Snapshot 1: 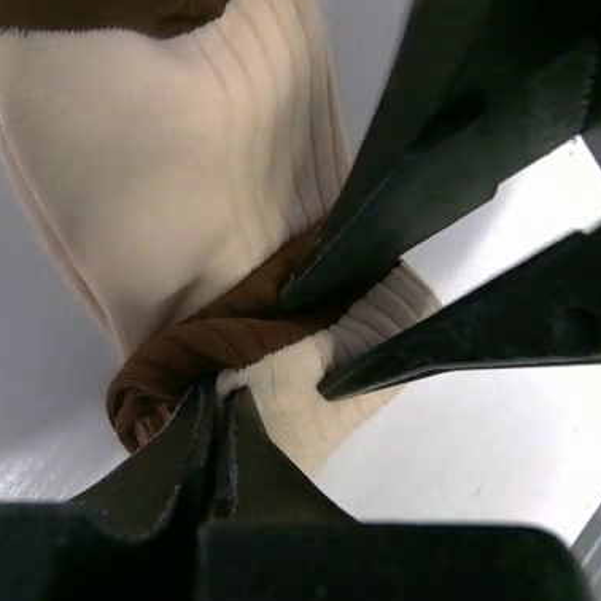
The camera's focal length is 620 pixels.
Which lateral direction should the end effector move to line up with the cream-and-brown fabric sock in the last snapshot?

left

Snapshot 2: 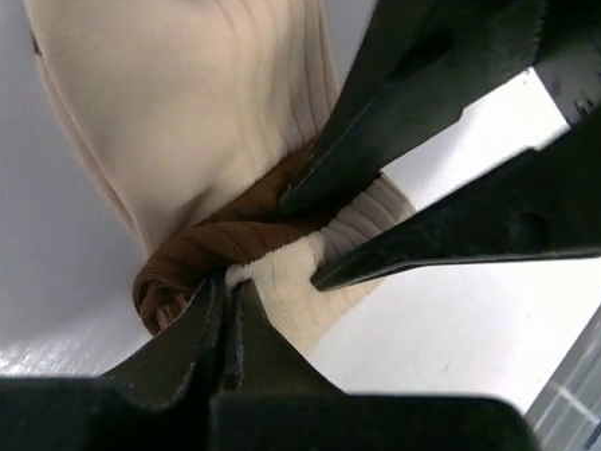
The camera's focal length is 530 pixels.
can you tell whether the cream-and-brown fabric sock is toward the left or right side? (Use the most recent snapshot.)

left

